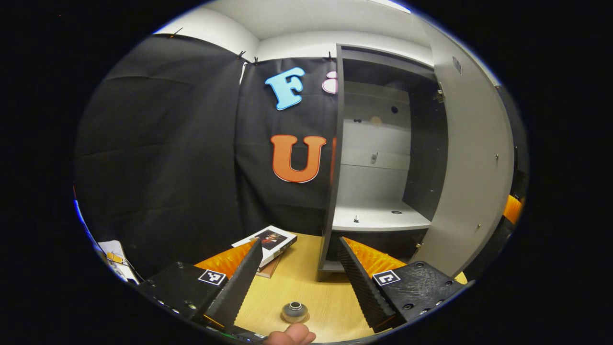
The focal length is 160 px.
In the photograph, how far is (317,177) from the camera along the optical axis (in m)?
0.804

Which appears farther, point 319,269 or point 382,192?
point 382,192

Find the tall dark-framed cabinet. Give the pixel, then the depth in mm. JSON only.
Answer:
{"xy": [335, 158], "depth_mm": 339}

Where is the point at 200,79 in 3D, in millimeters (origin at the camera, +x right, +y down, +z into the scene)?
(-539, -561, 500)

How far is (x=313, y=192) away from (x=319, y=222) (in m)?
0.204

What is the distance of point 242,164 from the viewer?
854 mm

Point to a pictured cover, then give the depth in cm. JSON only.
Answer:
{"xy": [269, 242], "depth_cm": 57.0}

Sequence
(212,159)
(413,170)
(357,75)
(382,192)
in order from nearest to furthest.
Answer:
1. (357,75)
2. (413,170)
3. (382,192)
4. (212,159)

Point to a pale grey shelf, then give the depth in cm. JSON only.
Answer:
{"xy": [378, 221], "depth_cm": 41.0}

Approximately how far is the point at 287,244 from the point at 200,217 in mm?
497

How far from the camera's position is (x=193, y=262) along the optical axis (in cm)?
57.5

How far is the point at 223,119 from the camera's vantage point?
0.720m

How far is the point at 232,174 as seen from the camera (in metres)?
0.838

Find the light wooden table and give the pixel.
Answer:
(330, 306)

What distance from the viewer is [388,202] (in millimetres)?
571

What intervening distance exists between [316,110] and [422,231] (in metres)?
0.813

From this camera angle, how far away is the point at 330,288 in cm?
42.1

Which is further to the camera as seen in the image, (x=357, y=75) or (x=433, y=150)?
(x=357, y=75)

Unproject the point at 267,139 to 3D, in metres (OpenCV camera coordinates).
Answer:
(-0.212, -0.227, 0.834)

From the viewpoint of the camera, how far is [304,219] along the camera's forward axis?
84.8 cm

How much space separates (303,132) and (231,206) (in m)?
0.653

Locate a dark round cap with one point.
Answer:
(295, 310)
